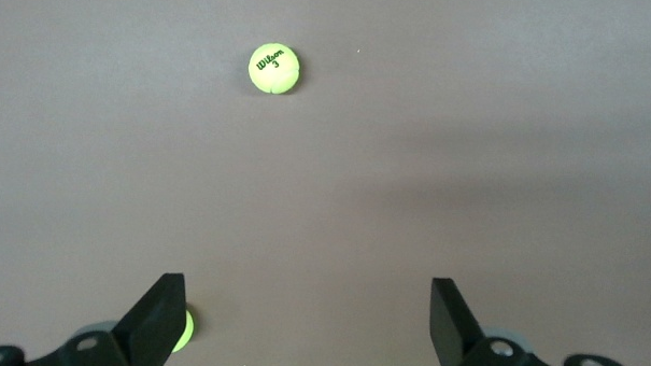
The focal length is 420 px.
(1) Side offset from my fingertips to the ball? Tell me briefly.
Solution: It comes to 7.1 cm left.
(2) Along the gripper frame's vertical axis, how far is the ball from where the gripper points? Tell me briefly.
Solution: Offset is 12.5 cm up.
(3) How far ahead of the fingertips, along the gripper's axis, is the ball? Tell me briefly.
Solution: 39.7 cm forward.
